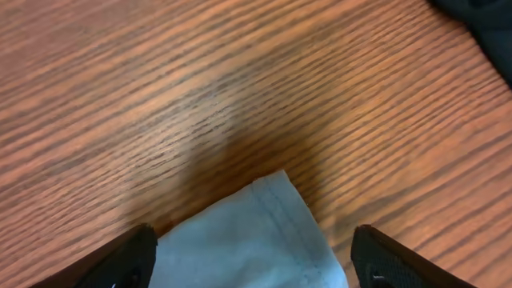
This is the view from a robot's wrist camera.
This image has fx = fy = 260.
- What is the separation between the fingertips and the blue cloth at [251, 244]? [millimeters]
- Distance is 23 mm.
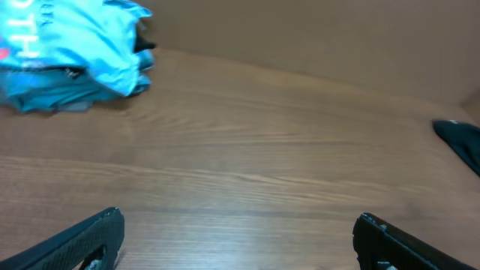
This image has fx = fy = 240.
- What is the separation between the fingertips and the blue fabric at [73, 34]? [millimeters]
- Distance is 429 mm.
